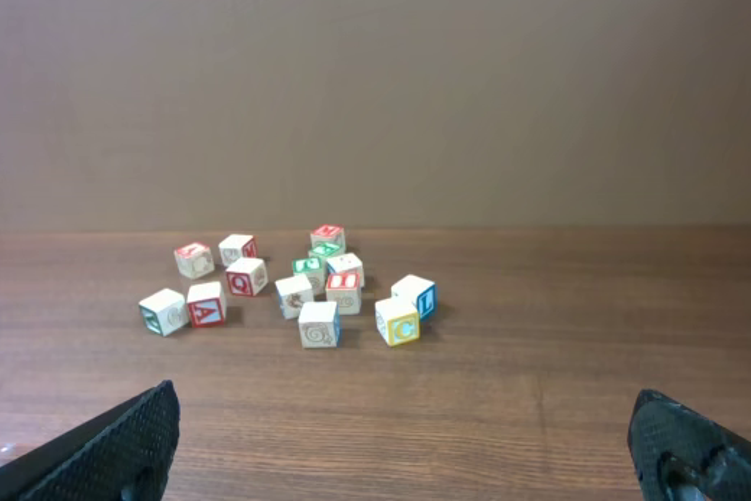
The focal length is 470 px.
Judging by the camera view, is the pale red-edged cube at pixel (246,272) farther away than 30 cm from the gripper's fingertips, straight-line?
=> yes
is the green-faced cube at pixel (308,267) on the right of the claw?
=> no
